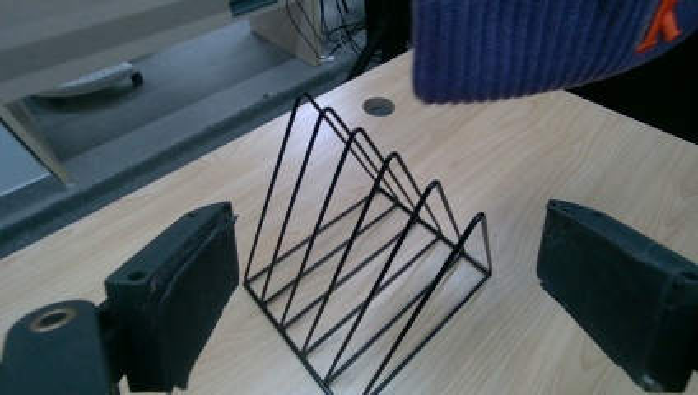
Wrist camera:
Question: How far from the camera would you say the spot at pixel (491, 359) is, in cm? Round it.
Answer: 31 centimeters

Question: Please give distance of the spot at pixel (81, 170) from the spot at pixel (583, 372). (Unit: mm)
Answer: 1564 millimeters

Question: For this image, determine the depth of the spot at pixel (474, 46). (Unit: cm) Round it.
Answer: 17 centimeters

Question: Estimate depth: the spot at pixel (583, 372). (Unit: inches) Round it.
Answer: 12 inches

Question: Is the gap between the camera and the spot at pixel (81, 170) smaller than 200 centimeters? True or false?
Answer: true

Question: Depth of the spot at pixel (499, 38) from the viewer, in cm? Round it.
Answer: 16 centimeters

